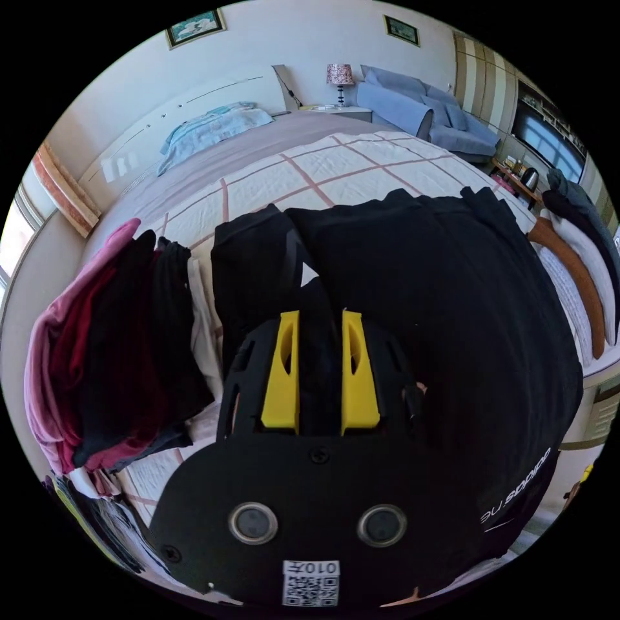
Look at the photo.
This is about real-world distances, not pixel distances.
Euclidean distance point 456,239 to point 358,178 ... 24 cm
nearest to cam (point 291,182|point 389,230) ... point 389,230
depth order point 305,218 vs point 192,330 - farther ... point 305,218
